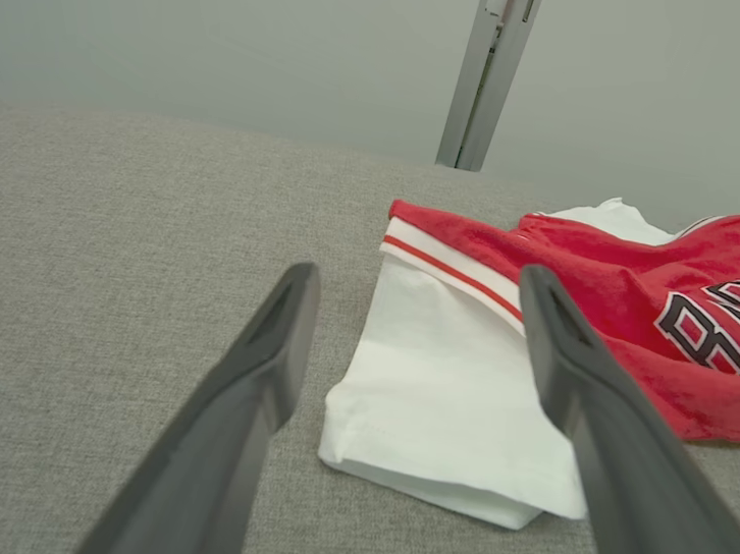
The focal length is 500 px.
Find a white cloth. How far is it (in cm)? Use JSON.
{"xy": [437, 429], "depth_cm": 19.6}
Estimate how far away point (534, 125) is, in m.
0.746
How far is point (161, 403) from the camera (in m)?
0.194
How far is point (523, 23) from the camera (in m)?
0.664
